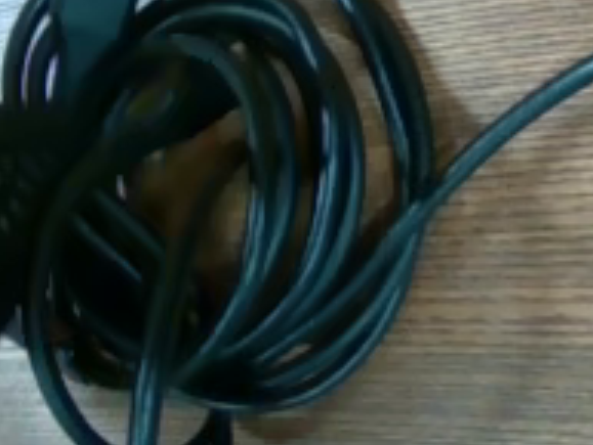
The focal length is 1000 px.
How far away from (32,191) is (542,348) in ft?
0.419

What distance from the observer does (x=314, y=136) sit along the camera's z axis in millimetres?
256

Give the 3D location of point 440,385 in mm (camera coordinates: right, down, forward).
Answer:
(37, 41, 248)

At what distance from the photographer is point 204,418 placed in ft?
0.924

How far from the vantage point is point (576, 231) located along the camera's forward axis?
0.232m

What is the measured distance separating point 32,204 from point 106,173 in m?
0.022

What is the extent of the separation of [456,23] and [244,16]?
0.178ft

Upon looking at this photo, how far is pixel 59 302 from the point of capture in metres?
0.273

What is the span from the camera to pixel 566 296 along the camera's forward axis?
23.2 cm

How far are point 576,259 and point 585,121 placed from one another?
0.032 m

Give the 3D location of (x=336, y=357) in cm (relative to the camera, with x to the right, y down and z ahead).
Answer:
(1.1, 3.4, 25.0)

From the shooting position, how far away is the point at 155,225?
276 millimetres

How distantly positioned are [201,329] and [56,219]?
4.7 centimetres

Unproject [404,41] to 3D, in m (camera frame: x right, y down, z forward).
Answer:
(0.027, -0.044, 0.253)

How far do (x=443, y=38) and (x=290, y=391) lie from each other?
9.6 centimetres

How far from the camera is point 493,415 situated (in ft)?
0.789

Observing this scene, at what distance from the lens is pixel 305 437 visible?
266 millimetres

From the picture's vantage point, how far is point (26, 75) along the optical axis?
287mm
